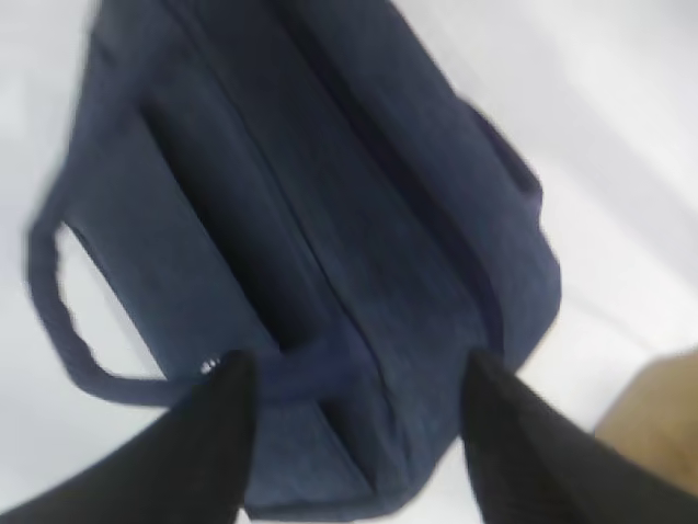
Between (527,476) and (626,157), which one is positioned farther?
(626,157)

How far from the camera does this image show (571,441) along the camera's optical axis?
8.3cm

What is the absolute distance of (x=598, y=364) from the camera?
0.432 metres

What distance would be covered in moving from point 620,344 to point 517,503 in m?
0.398

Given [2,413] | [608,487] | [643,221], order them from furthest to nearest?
[643,221], [2,413], [608,487]

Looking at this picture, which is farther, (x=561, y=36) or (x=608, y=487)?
(x=561, y=36)

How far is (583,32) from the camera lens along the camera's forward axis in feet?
1.580

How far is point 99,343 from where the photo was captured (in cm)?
37.6

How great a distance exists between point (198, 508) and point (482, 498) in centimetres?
5.6

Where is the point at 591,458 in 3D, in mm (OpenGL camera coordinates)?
(35, -28, -78)

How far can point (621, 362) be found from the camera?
1.428ft

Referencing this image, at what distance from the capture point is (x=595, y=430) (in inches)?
16.54

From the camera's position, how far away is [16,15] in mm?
406

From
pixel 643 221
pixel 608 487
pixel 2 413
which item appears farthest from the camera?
pixel 643 221

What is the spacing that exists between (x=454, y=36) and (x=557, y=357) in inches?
11.00

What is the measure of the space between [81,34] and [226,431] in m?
0.419

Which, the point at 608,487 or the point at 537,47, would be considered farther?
the point at 537,47

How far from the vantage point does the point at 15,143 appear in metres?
0.391

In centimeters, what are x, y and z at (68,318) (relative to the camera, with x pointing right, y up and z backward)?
(-19.3, -3.9, -37.5)

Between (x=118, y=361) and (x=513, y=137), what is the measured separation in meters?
0.352

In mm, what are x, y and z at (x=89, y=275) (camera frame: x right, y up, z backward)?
(-182, -9, -382)

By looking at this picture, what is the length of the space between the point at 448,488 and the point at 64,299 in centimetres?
30.2

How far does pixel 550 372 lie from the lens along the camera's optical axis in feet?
1.391
